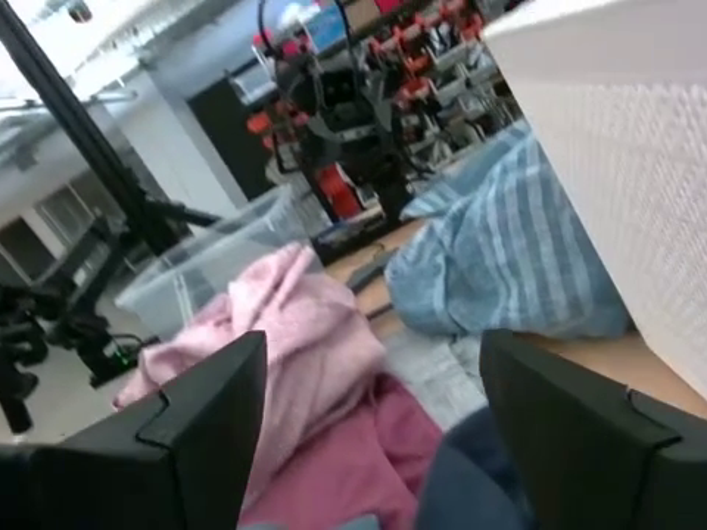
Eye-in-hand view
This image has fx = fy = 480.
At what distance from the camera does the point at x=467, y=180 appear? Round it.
~19 in.

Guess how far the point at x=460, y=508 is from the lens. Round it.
~9 in.

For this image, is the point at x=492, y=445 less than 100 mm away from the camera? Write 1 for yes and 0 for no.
0

